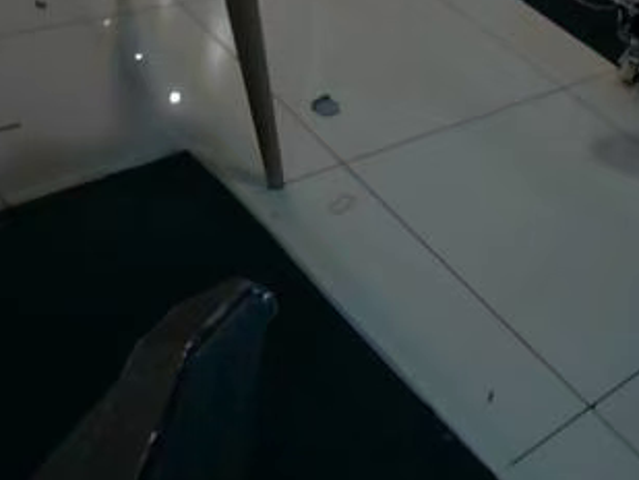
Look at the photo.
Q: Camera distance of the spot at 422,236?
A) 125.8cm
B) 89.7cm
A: A
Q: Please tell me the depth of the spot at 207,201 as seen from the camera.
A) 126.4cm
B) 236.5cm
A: A
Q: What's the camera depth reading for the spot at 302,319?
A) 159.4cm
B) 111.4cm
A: B
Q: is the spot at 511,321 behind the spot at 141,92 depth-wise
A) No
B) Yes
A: A
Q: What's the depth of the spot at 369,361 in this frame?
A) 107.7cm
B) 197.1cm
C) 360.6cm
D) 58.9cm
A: A
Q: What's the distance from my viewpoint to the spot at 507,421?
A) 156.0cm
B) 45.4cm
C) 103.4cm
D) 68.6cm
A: C
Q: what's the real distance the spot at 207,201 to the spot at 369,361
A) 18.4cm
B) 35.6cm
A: B
